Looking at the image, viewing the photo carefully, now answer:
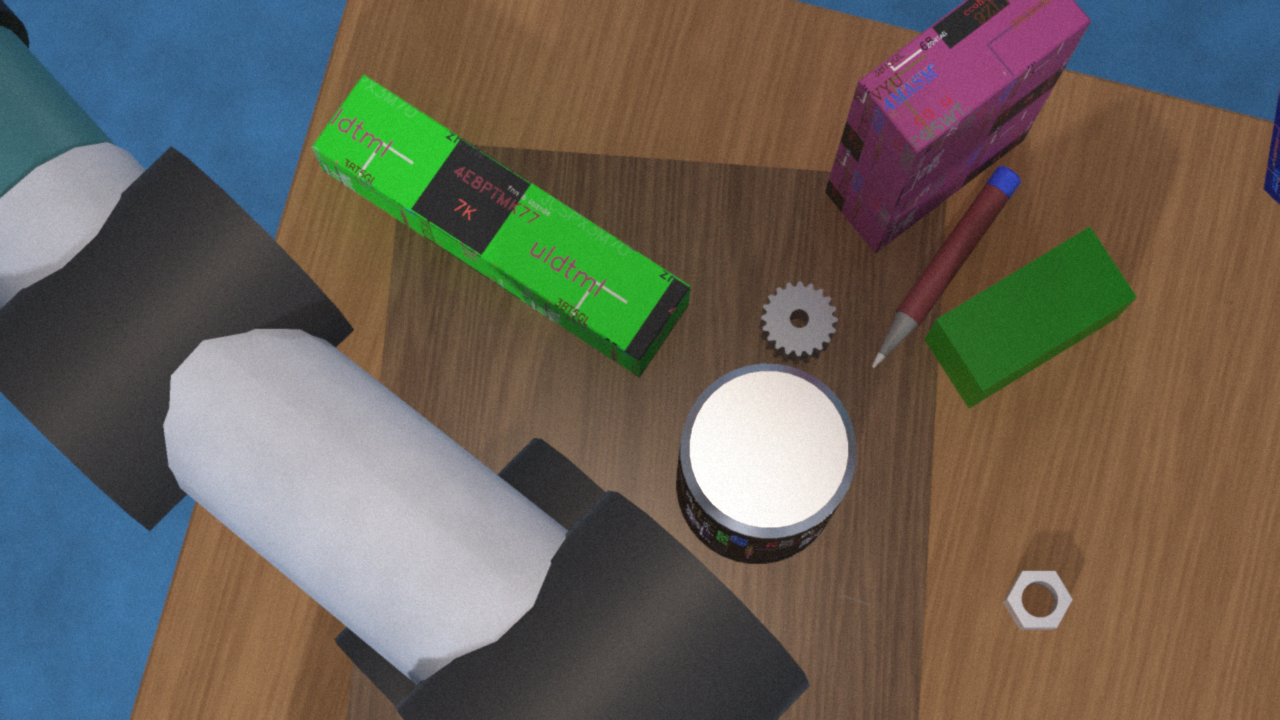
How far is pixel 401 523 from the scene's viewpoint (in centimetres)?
86.1

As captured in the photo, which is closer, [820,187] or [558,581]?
[558,581]

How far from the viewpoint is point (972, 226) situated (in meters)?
1.131

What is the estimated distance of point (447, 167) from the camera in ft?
3.628

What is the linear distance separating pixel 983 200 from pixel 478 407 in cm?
25.5

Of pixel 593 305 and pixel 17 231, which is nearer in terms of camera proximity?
pixel 17 231

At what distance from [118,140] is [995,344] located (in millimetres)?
1056

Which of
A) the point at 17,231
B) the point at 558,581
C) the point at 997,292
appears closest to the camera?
the point at 558,581

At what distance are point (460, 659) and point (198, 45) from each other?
3.980 ft

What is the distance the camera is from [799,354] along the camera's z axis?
1.111 metres

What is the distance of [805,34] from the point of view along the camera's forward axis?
116.3cm

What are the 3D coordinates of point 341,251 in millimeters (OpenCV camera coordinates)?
(-140, -51, 1143)

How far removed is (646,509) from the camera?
3.671 ft

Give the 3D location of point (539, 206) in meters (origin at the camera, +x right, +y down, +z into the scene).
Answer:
(-0.046, -0.070, 1.103)

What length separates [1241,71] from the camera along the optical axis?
6.452 ft

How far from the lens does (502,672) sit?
0.831 meters

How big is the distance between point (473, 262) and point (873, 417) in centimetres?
19.9

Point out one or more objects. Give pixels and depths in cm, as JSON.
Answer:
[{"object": "block", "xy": [1029, 317], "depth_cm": 108.9}, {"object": "nut", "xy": [1056, 593], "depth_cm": 110.0}]
